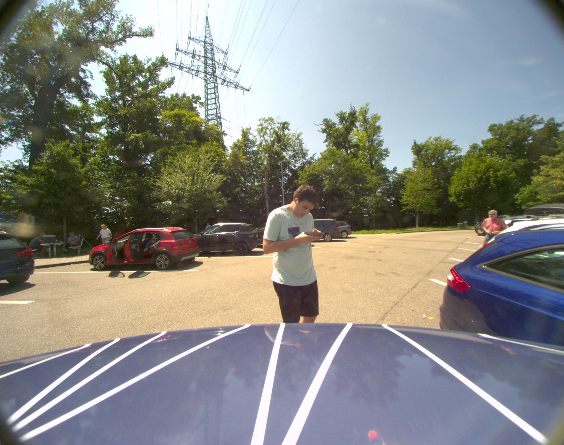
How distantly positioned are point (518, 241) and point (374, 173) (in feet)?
98.6

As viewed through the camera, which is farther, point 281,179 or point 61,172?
point 281,179

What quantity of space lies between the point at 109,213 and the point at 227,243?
52.7ft

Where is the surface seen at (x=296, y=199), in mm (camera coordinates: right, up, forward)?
(1908, 3555, 27615)

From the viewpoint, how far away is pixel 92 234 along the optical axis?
18.3 m

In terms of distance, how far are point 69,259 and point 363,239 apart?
61.5ft

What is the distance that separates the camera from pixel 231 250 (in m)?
9.53

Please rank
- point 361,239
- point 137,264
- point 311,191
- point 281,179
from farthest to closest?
point 281,179
point 311,191
point 361,239
point 137,264

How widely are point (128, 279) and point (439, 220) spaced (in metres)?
44.9

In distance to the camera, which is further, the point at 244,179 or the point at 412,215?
the point at 412,215

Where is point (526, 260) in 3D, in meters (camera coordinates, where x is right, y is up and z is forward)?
(1.74, -0.26, 1.42)

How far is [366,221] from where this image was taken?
33.3m

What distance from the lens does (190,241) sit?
767 centimetres

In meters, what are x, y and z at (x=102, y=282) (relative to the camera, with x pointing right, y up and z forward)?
(-5.58, -1.79, 6.11)

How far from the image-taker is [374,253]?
9823 mm

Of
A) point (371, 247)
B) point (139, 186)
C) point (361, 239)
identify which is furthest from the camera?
point (139, 186)

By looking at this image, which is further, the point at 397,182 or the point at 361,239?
the point at 397,182

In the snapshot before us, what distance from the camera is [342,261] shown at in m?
8.14

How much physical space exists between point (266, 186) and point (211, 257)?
668 inches

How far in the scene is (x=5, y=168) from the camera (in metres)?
18.0

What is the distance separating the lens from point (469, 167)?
25272mm

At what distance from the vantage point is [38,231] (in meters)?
16.3

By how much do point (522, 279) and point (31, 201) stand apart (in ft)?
59.6
